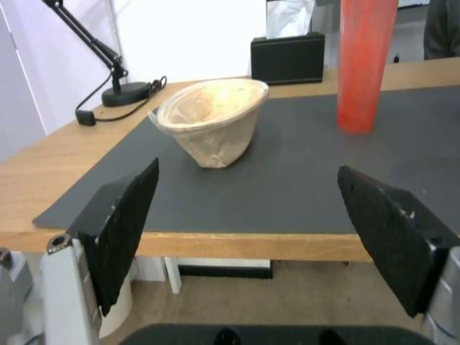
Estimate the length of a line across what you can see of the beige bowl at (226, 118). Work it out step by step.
Physical size ≈ 12.7 cm
Edges: (190, 86), (250, 140)
Size in the image = sqrt((250 - 190)^2 + (140 - 86)^2) = 81 px
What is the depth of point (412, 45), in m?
2.076
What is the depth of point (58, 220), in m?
0.285
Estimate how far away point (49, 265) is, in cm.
6.8
